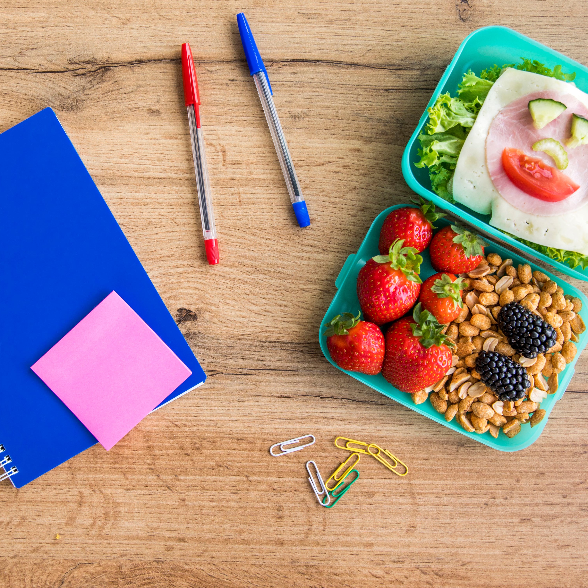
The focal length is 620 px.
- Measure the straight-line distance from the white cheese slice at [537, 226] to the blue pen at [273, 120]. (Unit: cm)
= 18.3
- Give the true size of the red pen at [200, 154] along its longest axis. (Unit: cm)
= 14.8
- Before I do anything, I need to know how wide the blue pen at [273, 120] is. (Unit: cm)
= 0.8
